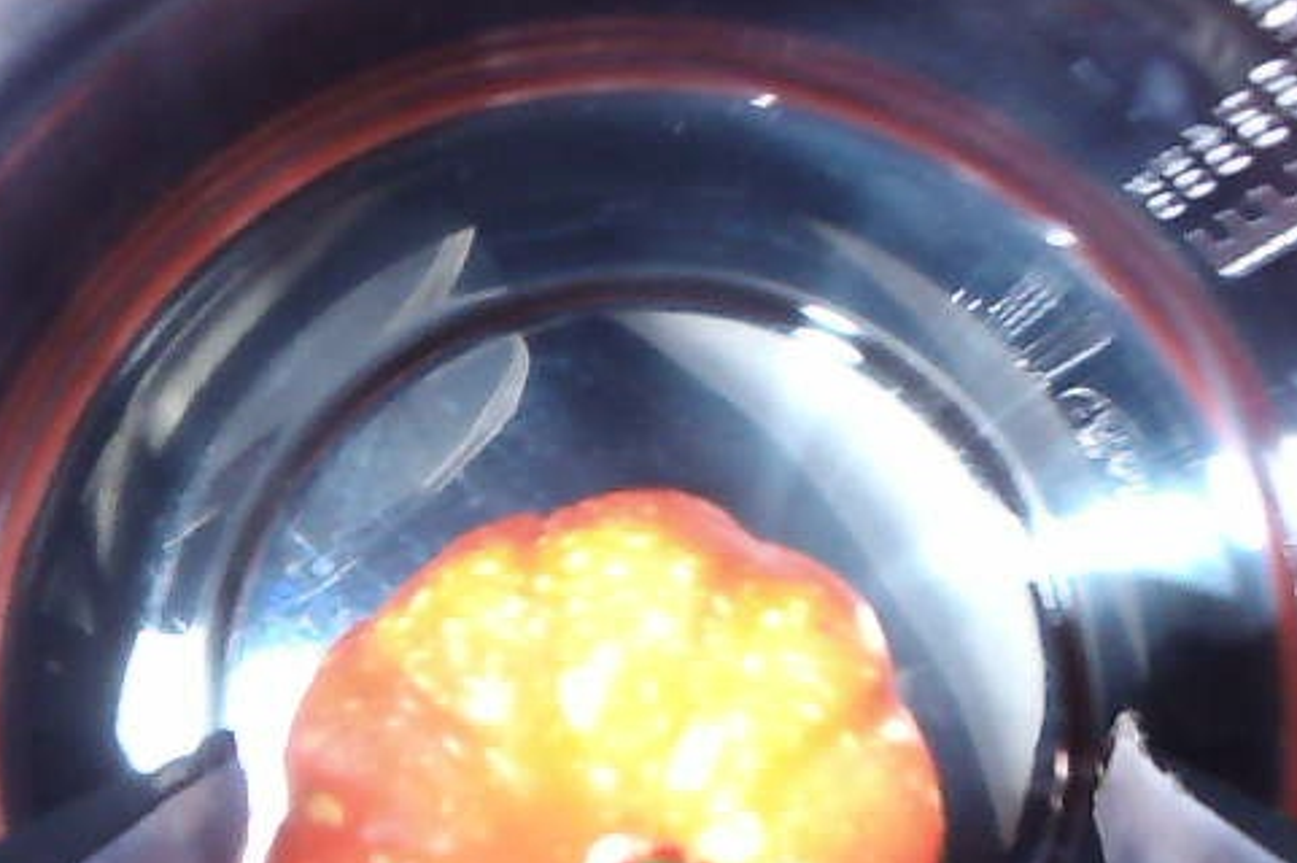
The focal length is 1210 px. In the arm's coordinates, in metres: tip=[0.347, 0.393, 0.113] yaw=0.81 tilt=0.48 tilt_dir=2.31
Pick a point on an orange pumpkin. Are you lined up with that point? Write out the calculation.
Orange pumpkin: pixel (608, 815)
Where the gripper would land: (678, 762)
Offset right in the image ≈ -0.008 m
Offset up in the image ≈ -0.003 m
Image right, in the arm's axes = (cos(yaw), sin(yaw)) = (cos(0.81), sin(0.81)) = (0.689, 0.724)
Image up, in the arm's axes = (-sin(yaw), cos(yaw)) = (-0.724, 0.689)
Move = offset right × image right + offset up × image up = -0.008 × (0.689, 0.724) + (-0.003) × (-0.724, 0.689) = (-0.003, -0.008) m
Goal = tip + move = (0.347, 0.393) + (-0.003, -0.008) = (0.344, 0.385) m
Length of the move = √((-0.003)² + (-0.008)²) = 0.009 m
Lined up (within 0.02 m)? 0.009 < 0.02, so yes
